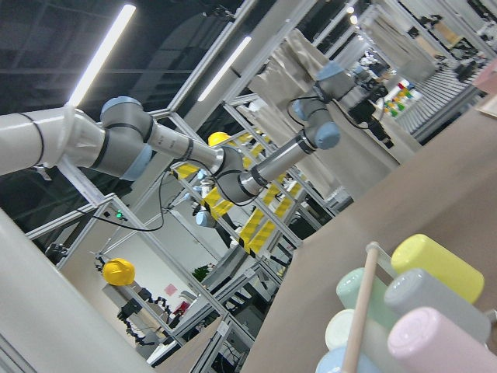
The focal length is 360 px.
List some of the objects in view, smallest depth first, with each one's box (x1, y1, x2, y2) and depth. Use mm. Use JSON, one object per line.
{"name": "pink cup", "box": [388, 307, 497, 373], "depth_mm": 297}
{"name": "yellow cup", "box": [391, 234, 485, 303], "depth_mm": 424}
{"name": "beige curtain", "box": [238, 30, 415, 199], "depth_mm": 2071}

